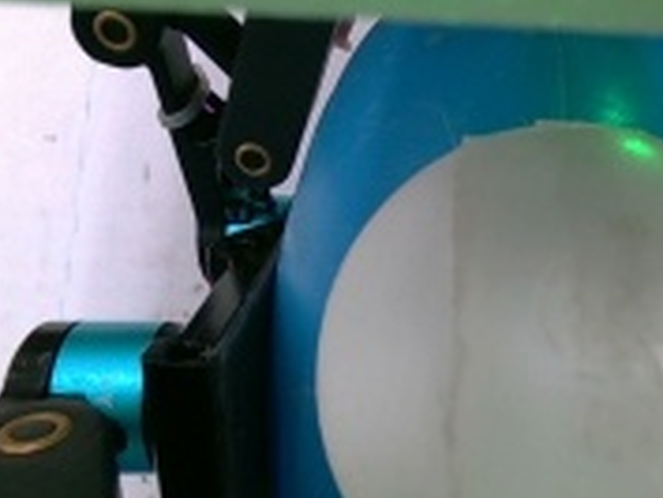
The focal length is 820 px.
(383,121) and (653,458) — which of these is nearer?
(653,458)

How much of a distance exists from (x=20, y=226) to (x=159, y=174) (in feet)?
0.182

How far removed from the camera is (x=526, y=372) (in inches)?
2.20

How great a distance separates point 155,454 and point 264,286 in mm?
22

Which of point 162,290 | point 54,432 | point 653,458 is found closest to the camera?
point 653,458

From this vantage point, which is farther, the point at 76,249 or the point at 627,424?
the point at 76,249

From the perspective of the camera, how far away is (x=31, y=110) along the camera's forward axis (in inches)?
12.95

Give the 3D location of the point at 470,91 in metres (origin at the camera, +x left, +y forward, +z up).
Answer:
(-0.014, 0.078, 0.015)

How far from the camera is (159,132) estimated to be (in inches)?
12.66

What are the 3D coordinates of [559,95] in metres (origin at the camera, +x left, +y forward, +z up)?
(-0.022, 0.075, 0.014)

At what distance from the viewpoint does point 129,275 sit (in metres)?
0.317

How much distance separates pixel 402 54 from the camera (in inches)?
3.28

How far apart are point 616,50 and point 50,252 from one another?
11.03 inches

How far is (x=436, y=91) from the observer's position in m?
0.079

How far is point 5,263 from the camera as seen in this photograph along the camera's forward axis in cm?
32.4

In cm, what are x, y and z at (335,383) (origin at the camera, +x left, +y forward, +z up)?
(-0.1, 6.8, -1.1)

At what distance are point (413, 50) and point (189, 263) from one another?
0.791 feet

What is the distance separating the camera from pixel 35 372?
8.5 centimetres

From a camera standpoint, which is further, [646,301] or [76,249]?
[76,249]

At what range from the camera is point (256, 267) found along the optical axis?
10.0cm

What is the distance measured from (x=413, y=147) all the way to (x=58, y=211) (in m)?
0.267

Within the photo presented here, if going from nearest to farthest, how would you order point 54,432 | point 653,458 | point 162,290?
point 653,458 → point 54,432 → point 162,290

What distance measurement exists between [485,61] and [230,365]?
39 millimetres
